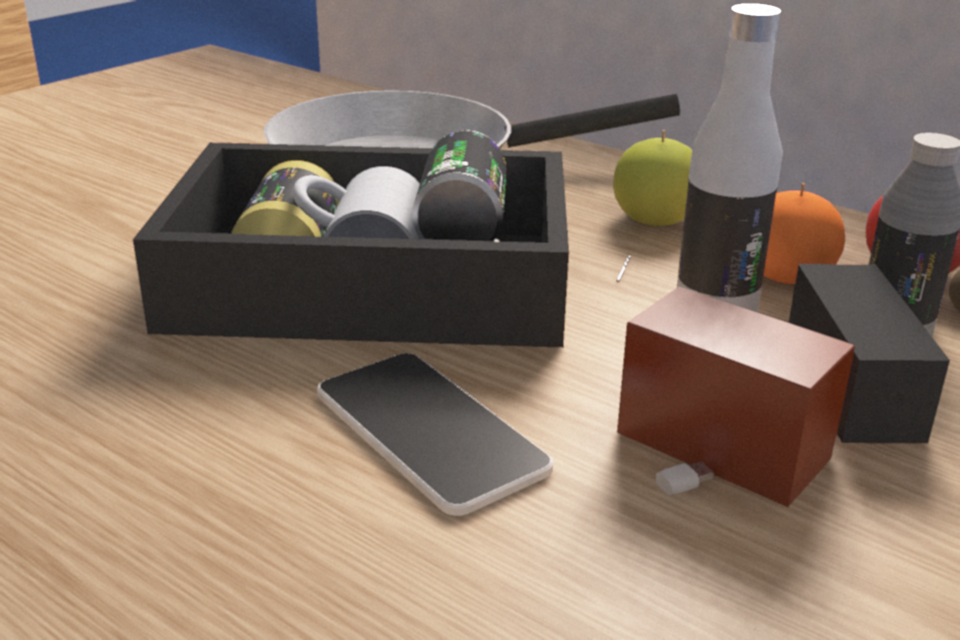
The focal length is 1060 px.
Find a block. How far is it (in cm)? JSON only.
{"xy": [883, 352], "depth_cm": 63.9}
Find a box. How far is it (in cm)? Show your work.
Position in the image: (733, 392)
Opposite edges: (623, 360), (836, 431)
Size in the image = √((836 - 623)² + (431 - 360)²) = 225 px
Actual size ≈ 13.0 cm
Distance = focal length · actual size / size in the image = 1060 · 13.0 / 225 = 61.2 cm
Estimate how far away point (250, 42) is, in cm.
478.9
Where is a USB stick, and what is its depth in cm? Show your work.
Position in the image: (683, 477)
Opposite edges: (658, 485), (708, 469)
Size in the image = √((708 - 658)² + (485 - 469)²) = 52 px
Actual size ≈ 3.2 cm
Distance = focal length · actual size / size in the image = 1060 · 3.2 / 52 = 65.2 cm
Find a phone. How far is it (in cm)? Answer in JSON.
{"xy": [435, 433], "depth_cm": 64.9}
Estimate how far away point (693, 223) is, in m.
0.734
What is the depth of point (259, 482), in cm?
61.8
